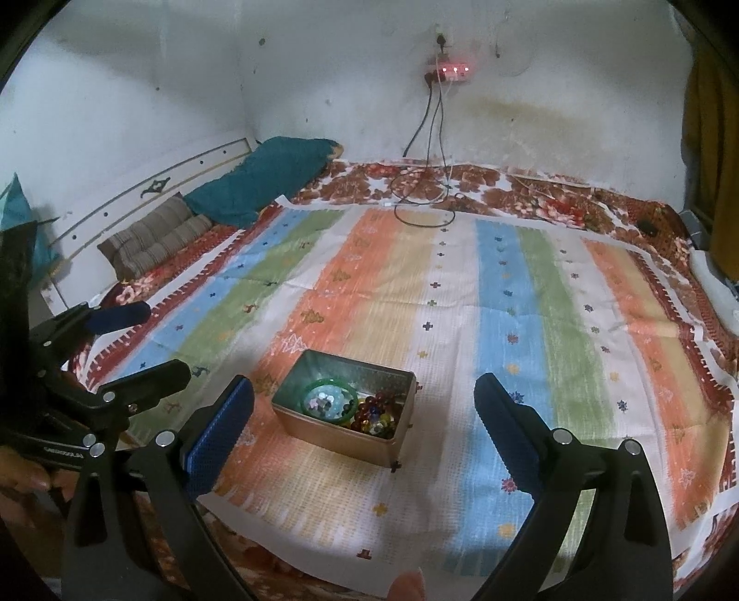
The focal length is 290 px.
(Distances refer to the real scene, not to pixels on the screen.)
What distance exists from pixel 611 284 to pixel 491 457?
20.94 inches

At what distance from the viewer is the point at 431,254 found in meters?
0.613

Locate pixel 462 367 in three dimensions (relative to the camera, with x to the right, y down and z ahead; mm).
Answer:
(131, 90, 376)

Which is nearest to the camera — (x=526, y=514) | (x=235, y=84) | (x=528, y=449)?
(x=528, y=449)

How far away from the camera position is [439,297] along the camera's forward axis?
496 mm

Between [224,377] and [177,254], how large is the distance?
1.860 feet

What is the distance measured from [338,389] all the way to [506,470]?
23.5 centimetres

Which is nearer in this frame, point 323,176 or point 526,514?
point 526,514

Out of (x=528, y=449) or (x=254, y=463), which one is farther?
(x=254, y=463)

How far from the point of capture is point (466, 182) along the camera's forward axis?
2.972ft

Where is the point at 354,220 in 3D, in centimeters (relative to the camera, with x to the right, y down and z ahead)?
(-3.9, -22.7, 76.7)

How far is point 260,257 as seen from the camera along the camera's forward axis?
0.663 metres

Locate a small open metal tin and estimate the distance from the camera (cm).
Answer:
[336, 434], 26.1 cm

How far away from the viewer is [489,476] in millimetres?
250

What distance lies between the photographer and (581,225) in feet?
2.304

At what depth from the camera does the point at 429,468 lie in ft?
0.883

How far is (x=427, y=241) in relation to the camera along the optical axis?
0.657 metres

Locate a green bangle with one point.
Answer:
(329, 398)

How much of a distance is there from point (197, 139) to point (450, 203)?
1.069 m
